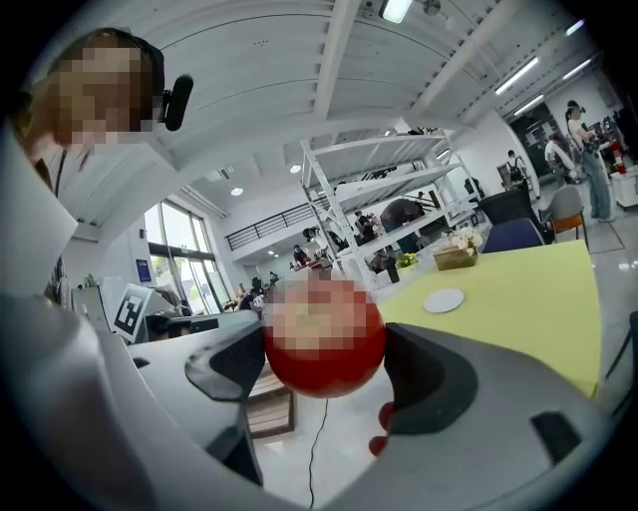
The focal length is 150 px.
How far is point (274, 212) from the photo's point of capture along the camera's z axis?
642.4 centimetres

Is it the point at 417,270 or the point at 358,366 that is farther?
the point at 417,270

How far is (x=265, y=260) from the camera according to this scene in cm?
691.6

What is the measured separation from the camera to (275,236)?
6.384 metres

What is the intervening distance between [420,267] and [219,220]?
7.655 metres

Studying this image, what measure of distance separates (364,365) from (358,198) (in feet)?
4.322

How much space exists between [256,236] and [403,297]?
6.631 meters

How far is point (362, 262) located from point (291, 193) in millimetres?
6451

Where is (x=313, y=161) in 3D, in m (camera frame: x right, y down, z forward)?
(-0.075, -0.669, 1.030)

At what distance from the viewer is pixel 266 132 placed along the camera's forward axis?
147.6cm

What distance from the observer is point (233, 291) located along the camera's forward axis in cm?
536.2

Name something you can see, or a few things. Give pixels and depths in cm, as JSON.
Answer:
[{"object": "apple", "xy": [324, 355], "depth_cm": 7.8}, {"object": "plate", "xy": [443, 299], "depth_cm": 47.5}]

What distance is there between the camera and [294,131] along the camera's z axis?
5.102 ft

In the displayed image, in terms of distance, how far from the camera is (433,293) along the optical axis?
55.2cm

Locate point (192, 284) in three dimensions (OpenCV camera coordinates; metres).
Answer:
(-3.826, 0.987, 3.582)

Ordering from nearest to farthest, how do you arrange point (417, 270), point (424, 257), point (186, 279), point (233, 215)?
1. point (417, 270)
2. point (424, 257)
3. point (186, 279)
4. point (233, 215)

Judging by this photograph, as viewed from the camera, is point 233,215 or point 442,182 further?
point 233,215

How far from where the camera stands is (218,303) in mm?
4426
